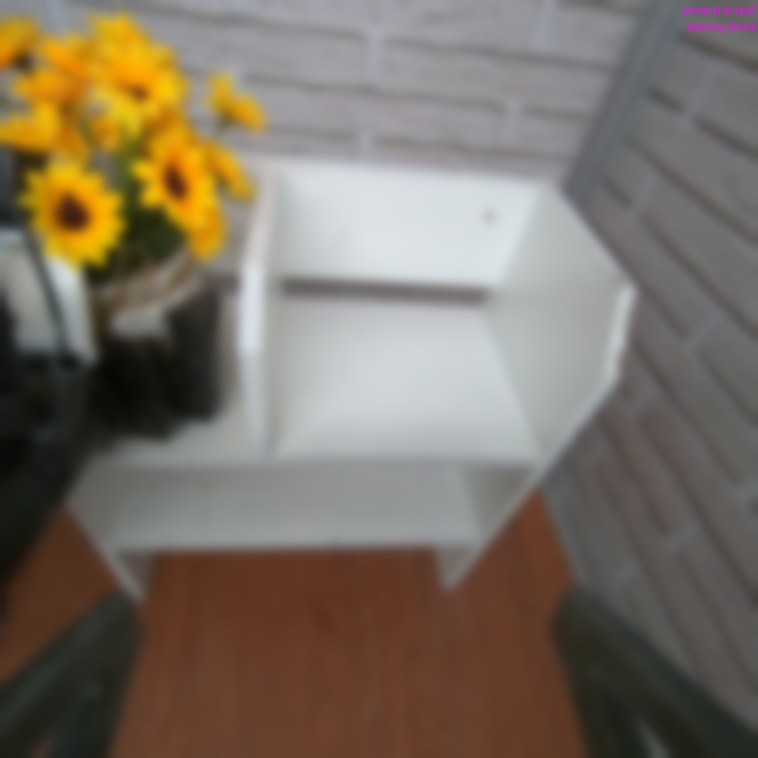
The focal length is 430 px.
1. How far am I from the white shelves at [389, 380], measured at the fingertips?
That's about 227 millimeters.
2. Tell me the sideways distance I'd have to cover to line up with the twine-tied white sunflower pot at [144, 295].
I'd say 111 millimeters left.
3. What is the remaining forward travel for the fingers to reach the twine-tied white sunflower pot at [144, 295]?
153 millimeters or so.
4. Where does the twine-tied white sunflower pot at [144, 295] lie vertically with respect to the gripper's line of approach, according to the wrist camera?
Approximately 22 millimeters up.
